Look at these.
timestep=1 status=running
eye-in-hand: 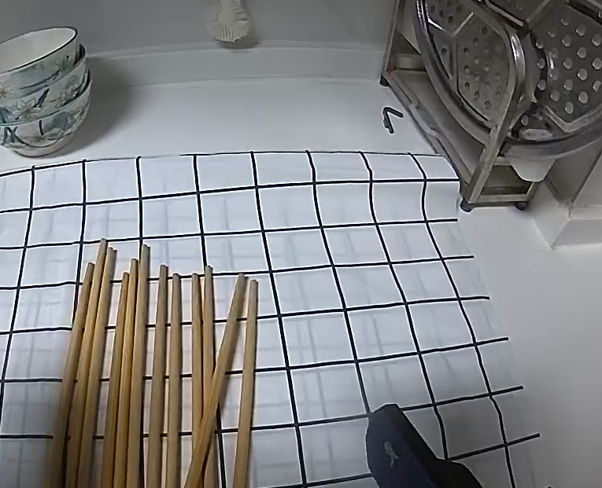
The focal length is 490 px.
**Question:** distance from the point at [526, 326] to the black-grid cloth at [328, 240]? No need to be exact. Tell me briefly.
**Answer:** It comes to 18 cm.

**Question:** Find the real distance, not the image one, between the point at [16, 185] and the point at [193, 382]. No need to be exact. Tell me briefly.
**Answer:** Somewhere around 24 cm.

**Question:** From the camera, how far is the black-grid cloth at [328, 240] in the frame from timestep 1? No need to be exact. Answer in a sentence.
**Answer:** The camera is 38 cm from the black-grid cloth at [328, 240] in the frame from timestep 1.

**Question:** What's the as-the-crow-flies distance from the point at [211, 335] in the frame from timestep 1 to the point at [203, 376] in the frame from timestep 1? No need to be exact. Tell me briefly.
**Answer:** Straight line: 3 cm.

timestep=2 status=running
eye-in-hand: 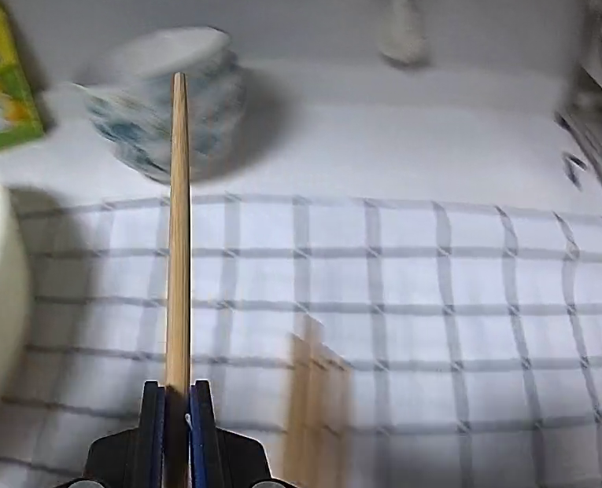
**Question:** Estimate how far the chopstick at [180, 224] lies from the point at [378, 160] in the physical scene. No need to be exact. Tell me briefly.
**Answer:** 27 cm

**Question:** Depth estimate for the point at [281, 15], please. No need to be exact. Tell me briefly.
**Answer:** I'd say 40 cm.

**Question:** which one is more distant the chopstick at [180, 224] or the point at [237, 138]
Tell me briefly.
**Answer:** The more distant is the point at [237, 138].

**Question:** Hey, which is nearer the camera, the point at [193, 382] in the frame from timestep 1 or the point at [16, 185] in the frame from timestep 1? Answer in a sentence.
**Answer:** The point at [193, 382] in the frame from timestep 1 is closer to the camera.

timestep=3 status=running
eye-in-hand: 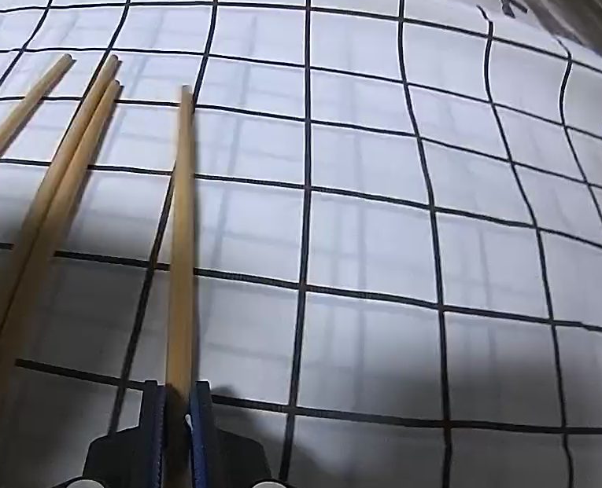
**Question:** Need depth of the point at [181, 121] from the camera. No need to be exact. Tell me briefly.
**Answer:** That's 18 cm.

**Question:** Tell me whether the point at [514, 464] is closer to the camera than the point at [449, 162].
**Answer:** yes

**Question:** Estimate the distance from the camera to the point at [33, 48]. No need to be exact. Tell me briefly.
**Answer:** The point at [33, 48] sits about 20 cm away.

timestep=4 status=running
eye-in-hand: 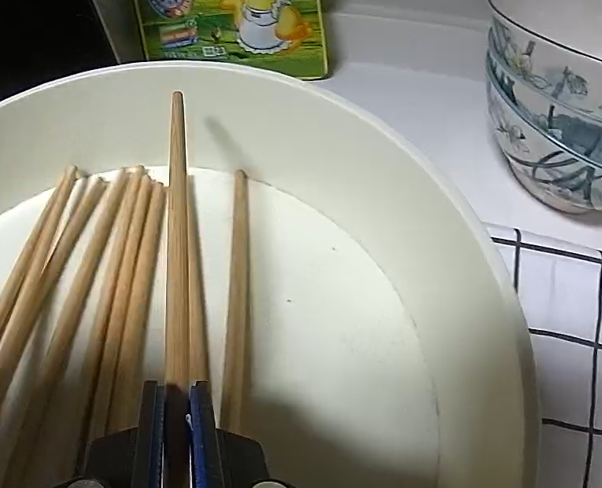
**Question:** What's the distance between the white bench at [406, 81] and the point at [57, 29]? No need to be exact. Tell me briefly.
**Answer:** roughly 23 cm

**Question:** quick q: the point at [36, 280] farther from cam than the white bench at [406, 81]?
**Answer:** no

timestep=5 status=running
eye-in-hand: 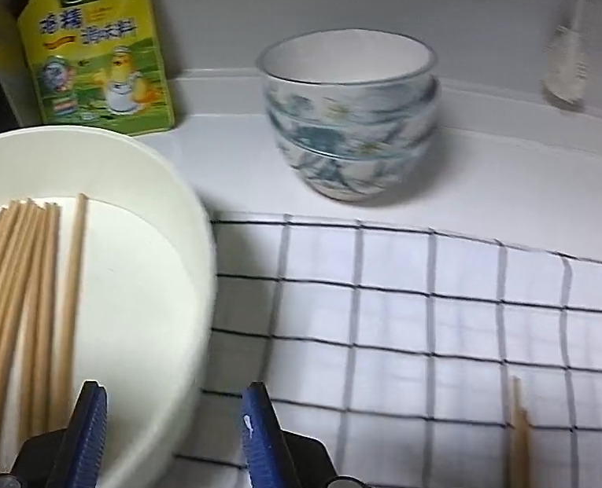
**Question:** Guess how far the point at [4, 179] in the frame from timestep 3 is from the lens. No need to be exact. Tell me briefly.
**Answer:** Looks like 15 cm.

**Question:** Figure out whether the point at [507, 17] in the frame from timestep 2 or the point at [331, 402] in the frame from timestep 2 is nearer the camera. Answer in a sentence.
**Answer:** Pretty sure it's the point at [331, 402] in the frame from timestep 2.

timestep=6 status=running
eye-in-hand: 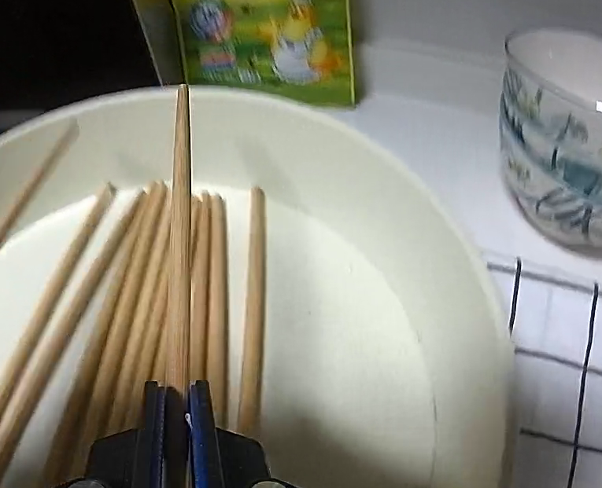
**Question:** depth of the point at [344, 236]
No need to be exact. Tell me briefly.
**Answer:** The camera is 23 cm from the point at [344, 236].

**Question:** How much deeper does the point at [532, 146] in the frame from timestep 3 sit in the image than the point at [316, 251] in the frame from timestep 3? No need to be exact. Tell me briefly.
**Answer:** It's 6 cm deeper.

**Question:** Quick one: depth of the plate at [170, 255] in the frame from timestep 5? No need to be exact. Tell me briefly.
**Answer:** Somewhere near 28 cm.

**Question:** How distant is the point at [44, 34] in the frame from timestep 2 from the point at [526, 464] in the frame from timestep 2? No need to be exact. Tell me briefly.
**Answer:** The distance is about 51 cm.

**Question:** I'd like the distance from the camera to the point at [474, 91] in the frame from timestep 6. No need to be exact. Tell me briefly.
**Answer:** Somewhere near 33 cm.

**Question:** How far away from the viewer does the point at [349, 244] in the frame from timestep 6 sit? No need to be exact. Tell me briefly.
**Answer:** Looks like 23 cm.

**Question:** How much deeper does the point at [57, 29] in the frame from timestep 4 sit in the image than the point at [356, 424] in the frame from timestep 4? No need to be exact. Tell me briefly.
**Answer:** By about 10 cm.

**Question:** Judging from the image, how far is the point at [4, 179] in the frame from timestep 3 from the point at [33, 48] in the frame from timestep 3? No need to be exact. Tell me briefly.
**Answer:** Somewhere around 9 cm.

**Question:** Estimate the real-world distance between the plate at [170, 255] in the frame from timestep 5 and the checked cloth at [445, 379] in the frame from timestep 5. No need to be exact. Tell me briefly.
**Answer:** Roughly 18 cm.

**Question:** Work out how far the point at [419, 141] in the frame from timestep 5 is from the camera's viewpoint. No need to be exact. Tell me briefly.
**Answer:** I'd estimate 30 cm.

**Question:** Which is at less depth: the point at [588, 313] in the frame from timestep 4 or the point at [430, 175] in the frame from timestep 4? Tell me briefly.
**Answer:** the point at [430, 175] in the frame from timestep 4

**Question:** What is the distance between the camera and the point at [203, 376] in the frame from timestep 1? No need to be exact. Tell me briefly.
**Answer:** Estimated at 29 cm.

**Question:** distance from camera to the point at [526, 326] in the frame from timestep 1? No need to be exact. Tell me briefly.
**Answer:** 36 cm, roughly.

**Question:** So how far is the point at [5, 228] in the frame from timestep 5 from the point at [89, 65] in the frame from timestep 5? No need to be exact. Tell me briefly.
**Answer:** Best guess: 17 cm.

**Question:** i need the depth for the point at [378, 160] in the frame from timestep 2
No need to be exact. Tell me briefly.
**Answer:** Its depth is about 40 cm.

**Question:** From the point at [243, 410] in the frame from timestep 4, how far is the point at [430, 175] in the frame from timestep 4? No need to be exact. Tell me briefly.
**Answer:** Around 10 cm.

